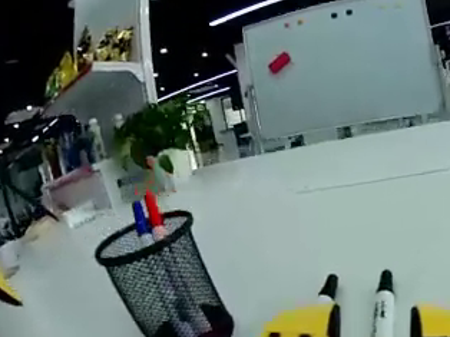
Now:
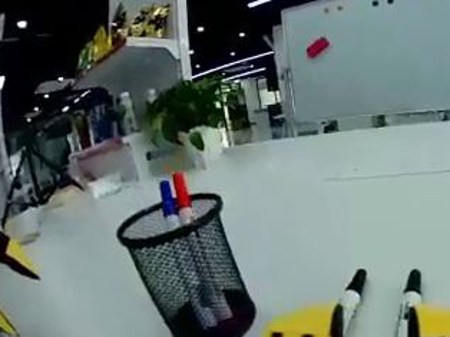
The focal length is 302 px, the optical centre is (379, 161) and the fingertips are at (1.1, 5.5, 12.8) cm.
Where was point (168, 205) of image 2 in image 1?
[142, 225]
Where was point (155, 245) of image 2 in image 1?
[131, 262]
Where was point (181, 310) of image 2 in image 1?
[161, 326]
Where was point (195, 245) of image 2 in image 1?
[170, 261]
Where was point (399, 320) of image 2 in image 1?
[374, 319]
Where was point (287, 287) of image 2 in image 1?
[261, 298]
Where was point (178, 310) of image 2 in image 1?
[158, 326]
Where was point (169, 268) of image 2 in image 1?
[147, 285]
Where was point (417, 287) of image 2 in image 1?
[389, 286]
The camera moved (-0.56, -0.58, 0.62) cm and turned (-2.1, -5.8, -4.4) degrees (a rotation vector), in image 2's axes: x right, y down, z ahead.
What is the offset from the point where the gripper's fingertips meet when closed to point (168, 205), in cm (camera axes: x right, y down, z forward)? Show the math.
Match in image 1: (142, 225)
Lens distortion: too large to triangulate
Depth ≈ 19.4 cm
Right of the camera ≈ -16.6 cm
Down from the camera ≈ 3.5 cm
Offset = (right, down, depth) - fingertips = (-16.6, 3.5, 19.4) - (1.1, 5.5, 12.8) = (-17.7, -2.0, 6.6) cm
Between the fingers? no
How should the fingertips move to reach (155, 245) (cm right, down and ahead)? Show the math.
Match in image 1: (131, 262)
Lens distortion: too large to triangulate
Depth ≈ 13.8 cm
Right of the camera ≈ -13.4 cm
Down from the camera ≈ 5.0 cm
Offset = (right, down, depth) - fingertips = (-13.4, 5.0, 13.8) - (1.1, 5.5, 12.8) = (-14.5, -0.5, 1.0) cm
Between the fingers? no
